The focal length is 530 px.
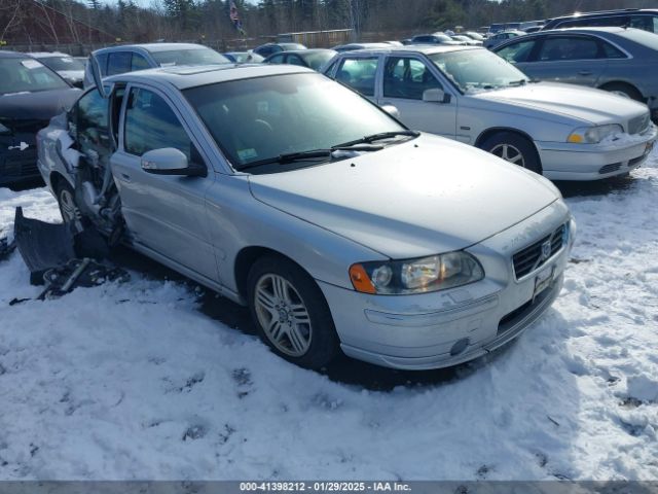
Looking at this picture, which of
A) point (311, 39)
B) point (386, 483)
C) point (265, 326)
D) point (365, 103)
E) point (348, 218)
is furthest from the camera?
point (311, 39)

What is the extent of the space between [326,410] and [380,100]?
5.07 metres

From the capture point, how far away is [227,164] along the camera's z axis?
3.30 m

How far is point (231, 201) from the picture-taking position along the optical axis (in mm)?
3172

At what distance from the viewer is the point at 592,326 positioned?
11.3ft

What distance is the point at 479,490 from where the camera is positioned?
2334 millimetres

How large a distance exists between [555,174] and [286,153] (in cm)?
357

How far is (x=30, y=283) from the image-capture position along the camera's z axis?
4.49 metres

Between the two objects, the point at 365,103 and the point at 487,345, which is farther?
the point at 365,103

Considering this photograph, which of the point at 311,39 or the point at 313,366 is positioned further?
the point at 311,39

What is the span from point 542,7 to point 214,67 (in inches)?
2125

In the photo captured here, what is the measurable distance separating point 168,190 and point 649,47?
8041mm

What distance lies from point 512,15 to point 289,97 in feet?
179

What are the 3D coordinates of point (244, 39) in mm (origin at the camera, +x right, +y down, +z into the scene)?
(-6293, -15369, 39312)

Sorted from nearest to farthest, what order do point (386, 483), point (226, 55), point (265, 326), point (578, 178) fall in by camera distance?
1. point (386, 483)
2. point (265, 326)
3. point (578, 178)
4. point (226, 55)

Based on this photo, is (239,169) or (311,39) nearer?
(239,169)

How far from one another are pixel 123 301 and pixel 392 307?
7.89 ft

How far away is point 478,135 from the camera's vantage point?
6.19m

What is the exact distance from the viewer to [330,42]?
41.0 meters

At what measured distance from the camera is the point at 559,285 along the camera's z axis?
130 inches

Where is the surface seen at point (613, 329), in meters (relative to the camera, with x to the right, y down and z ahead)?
(1.81, 0.53, 3.38)

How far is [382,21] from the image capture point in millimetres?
54750

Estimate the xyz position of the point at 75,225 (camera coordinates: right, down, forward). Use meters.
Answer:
(-2.46, -0.20, 5.15)
